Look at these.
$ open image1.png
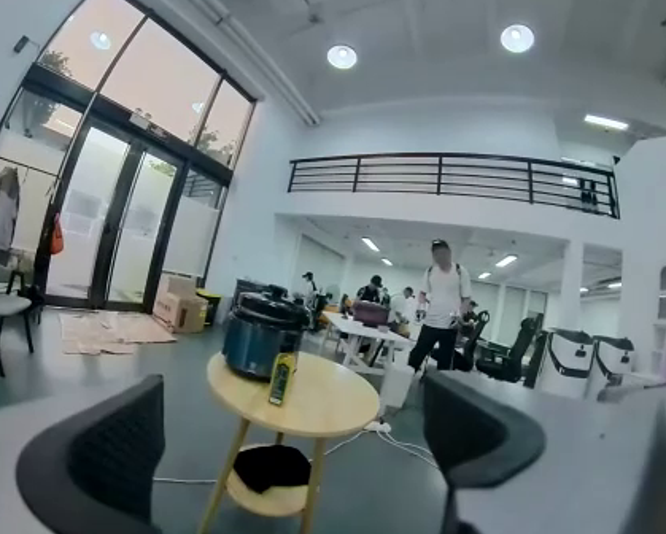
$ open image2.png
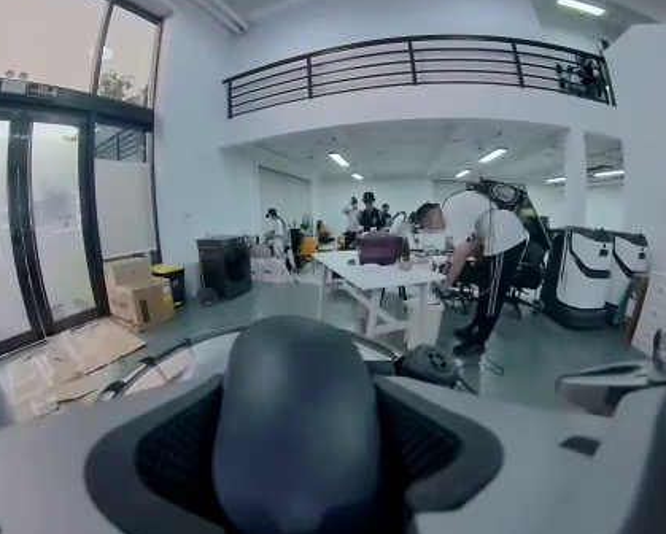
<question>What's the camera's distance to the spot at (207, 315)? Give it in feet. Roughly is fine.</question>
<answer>around 8 feet</answer>
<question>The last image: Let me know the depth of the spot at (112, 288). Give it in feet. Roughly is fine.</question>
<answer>around 6 feet</answer>
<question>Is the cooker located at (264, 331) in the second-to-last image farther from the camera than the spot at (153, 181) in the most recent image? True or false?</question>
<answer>false</answer>
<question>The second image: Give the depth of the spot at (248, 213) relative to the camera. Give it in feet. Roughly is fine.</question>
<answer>around 15 feet</answer>
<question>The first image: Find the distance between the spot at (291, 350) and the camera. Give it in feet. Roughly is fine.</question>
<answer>around 2 feet</answer>
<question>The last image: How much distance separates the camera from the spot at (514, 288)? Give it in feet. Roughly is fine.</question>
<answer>around 9 feet</answer>
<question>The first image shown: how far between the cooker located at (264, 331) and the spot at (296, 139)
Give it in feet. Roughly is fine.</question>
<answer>around 18 feet</answer>
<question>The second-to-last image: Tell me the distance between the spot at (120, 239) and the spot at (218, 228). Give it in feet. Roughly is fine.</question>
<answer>around 6 feet</answer>
